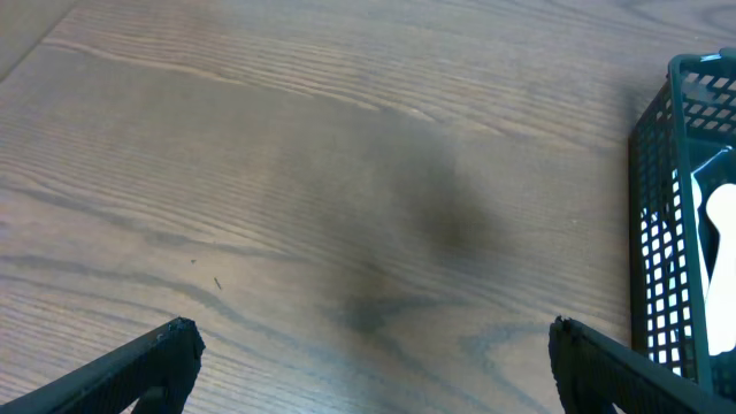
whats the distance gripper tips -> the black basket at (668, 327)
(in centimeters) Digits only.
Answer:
27
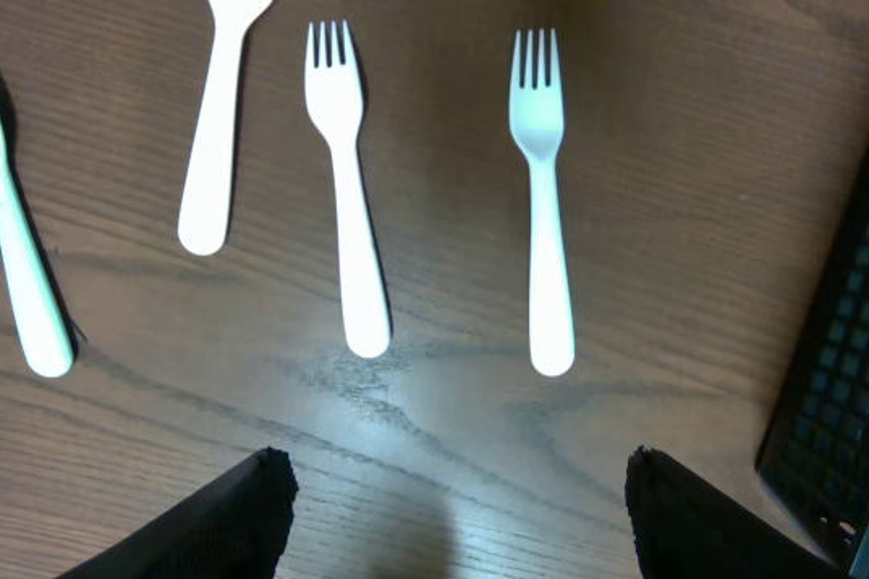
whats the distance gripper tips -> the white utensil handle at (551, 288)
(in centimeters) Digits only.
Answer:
17
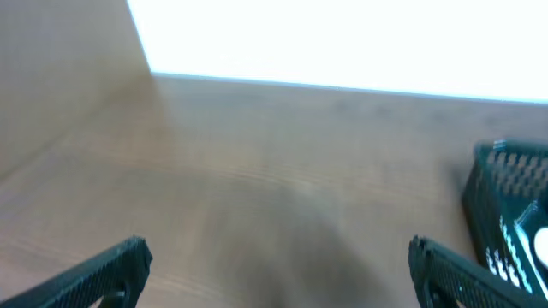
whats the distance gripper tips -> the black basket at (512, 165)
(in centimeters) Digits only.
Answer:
41
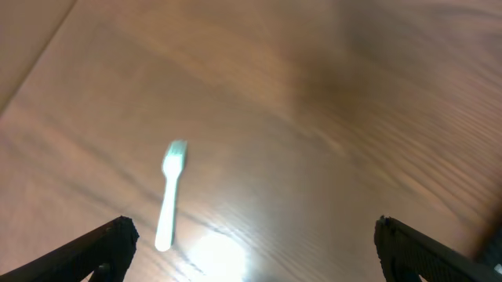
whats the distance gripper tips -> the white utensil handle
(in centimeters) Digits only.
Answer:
31
